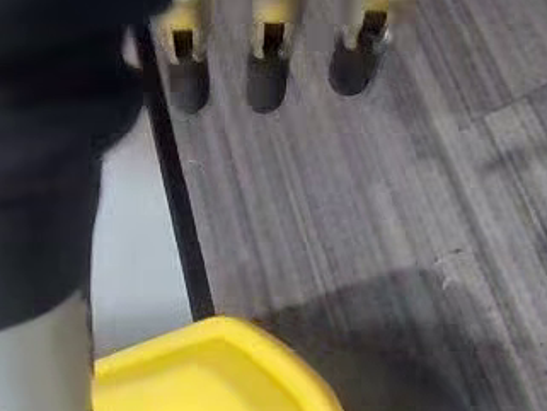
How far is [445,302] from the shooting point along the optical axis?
617 millimetres

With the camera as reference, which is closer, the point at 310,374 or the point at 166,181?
the point at 310,374

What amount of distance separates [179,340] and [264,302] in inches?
18.12

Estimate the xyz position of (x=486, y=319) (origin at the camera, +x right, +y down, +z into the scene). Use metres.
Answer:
(0.225, 0.123, 0.596)

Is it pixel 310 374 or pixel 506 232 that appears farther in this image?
pixel 506 232

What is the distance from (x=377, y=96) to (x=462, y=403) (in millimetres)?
384

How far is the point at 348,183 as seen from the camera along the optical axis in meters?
0.709

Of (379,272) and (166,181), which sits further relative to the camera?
(166,181)

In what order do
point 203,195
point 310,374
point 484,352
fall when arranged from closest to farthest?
1. point 310,374
2. point 484,352
3. point 203,195

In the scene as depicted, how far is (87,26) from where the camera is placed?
47mm

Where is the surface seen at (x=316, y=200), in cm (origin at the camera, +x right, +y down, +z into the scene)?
(5.6, -0.8, 72.7)

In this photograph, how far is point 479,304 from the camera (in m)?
0.602

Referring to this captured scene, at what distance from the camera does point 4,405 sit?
0.057 m

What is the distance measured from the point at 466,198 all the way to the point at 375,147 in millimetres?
129

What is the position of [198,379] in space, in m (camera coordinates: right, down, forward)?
(-0.038, 0.089, 0.260)

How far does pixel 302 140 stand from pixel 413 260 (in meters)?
0.229

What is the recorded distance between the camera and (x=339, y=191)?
712mm

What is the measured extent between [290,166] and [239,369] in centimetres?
52.2

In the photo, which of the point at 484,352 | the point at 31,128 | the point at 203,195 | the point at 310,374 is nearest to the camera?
the point at 31,128

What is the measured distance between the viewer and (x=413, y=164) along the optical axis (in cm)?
67.1

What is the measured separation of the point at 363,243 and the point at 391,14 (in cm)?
55.5

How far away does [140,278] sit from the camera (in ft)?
2.315

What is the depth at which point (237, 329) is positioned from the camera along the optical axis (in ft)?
0.886
